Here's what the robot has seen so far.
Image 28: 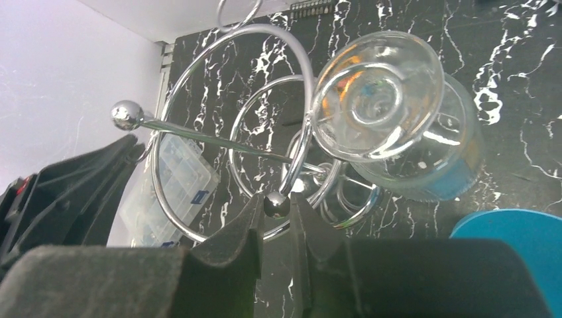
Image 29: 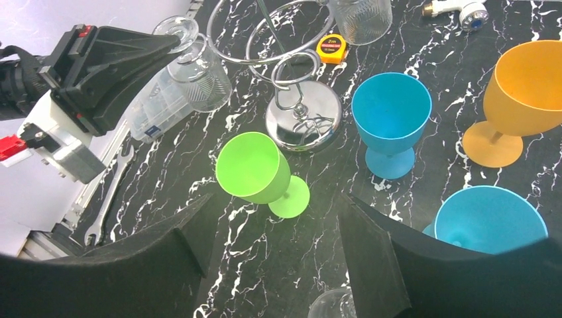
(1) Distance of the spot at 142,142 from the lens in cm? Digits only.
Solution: 64.8
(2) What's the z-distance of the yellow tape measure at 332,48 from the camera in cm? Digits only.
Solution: 54.7
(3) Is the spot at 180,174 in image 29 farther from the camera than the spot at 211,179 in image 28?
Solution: yes
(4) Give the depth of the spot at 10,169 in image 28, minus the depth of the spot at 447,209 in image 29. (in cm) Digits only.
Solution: 19.4
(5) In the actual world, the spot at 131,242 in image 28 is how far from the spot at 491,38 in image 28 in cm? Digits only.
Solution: 72.2
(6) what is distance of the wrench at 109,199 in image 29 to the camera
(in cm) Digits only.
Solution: 61.2
